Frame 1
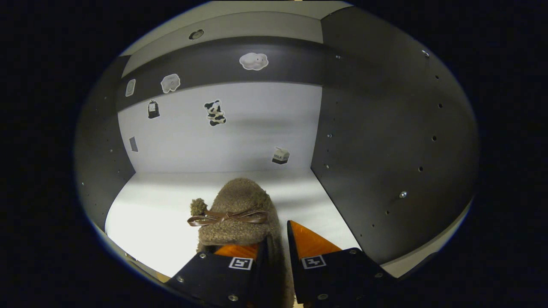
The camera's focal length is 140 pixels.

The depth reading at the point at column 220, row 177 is 28.2 centimeters.
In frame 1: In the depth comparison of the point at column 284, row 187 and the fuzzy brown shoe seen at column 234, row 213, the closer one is the fuzzy brown shoe seen at column 234, row 213.
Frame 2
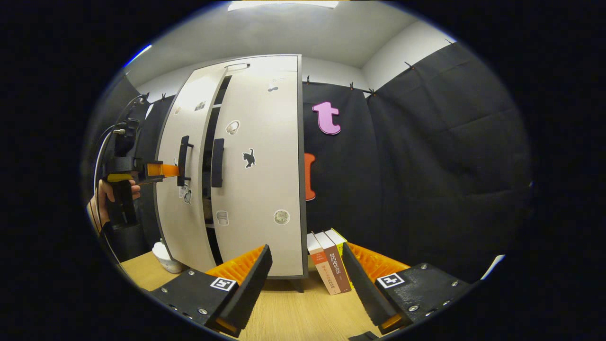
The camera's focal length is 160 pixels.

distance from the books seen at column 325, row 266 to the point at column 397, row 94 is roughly 112.5 centimeters
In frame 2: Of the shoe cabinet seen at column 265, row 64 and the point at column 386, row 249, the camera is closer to the shoe cabinet seen at column 265, row 64.
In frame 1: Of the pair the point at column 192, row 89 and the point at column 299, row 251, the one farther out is the point at column 192, row 89.
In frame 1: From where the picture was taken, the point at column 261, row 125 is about 24.6 centimeters away.
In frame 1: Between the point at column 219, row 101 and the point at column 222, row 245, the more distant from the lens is the point at column 219, row 101.
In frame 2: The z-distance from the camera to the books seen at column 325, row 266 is 40.6 centimeters.
